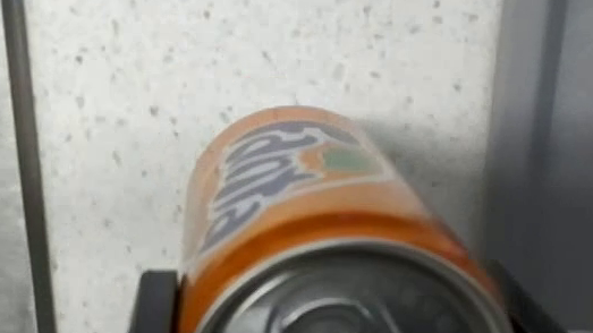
Q: For this image, determine the depth of the spot at x=85, y=266. Roughly is fine.
A: 0.26m
Q: How far is the spot at x=370, y=264 from me, looking through this camera? Roughly is fine.
A: 0.14m
Q: Camera distance of the spot at x=92, y=119? Roughly is fine.
A: 0.25m
Q: Would the spot at x=483, y=69 be more than 0.1m from the camera in this shot? (yes/no)
A: yes
Q: Estimate the distance from the camera to the spot at x=473, y=292. Roughly is fine.
A: 0.14m
Q: what's the real distance the spot at x=398, y=248 to the spot at x=483, y=69
Roughly is fine.
A: 0.13m
Q: Is the spot at x=220, y=228 less than 0.4m from the camera? (yes/no)
A: yes
Q: Can you measure the spot at x=85, y=266 to the spot at x=92, y=119? Roughly is fine.
A: 0.05m
